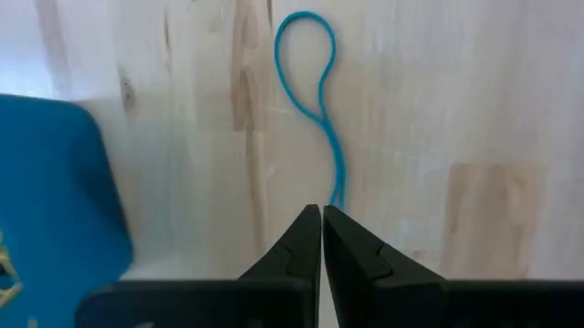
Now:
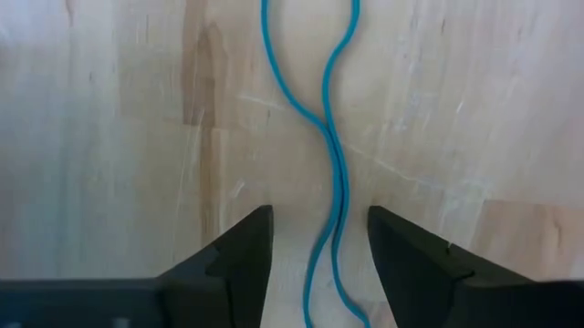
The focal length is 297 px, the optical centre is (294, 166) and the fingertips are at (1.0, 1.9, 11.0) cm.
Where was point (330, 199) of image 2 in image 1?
[334, 172]
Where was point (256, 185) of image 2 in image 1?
[284, 166]
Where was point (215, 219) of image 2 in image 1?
[260, 192]
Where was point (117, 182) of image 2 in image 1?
[199, 174]
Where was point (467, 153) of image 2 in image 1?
[429, 132]
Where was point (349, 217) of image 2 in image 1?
[348, 183]
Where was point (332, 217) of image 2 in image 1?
[336, 183]
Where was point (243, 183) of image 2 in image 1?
[275, 166]
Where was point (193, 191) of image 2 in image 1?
[244, 174]
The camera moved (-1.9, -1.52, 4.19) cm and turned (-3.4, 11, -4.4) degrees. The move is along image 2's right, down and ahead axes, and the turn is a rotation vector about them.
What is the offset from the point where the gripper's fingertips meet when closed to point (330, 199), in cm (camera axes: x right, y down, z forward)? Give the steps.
In image 1: (334, 172)
Lens distortion: small
Corrected for the turn = (334, 172) rotated by (3.4, -11, 4.4) degrees = (277, 155)
Parallax in x = 277 - 330 = -53 px
Pixels from centre = 277 - 294 = -17 px
Depth = (focal length × move right - pixels from centre × move ahead) / parallax = (297 × (-1.9) - (-17) × 4.19) / (-53) = (-564.3 - (-71.23)) / (-53) = -493.07 / (-53) = 9.3 cm
Right of the camera = (x - centre x) × depth / focal length = (330 - 294) × 9.3 / 297 = 1.1 cm
Down from the camera = (y - centre y) × depth / focal length = (199 - 166) × 9.3 / 297 = 1.0 cm
From the fingertips = (right, down, depth) - fingertips = (1.1, 1.0, 9.3) - (1.0, 1.9, 11.0) = (0.1, -0.9, -1.7) cm
Between the fingers? maybe
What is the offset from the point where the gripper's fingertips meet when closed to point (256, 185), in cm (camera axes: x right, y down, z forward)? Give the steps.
In image 1: (284, 166)
Lens distortion: small
Corrected for the turn = (284, 166) rotated by (3.4, -11, 4.4) degrees = (227, 145)
Parallax in y = 145 - 185 = -40 px
Pixels from centre = 145 - 166 = -21 px
Depth = (focal length × move down - pixels from centre × move ahead) / parallax = (297 × (-1.52) - (-21) × 4.19) / (-40) = (-451.44 - (-87.99)) / (-40) = -363.45 / (-40) = 9.1 cm
Right of the camera = (x - centre x) × depth / focal length = (256 - 294) × 9.1 / 297 = -1.2 cm
Down from the camera = (y - centre y) × depth / focal length = (185 - 166) × 9.1 / 297 = 0.6 cm
From the fingertips = (right, down, depth) - fingertips = (-1.2, 0.6, 9.1) - (1.0, 1.9, 11.0) = (-2.2, -1.3, -1.9) cm
Between the fingers? no
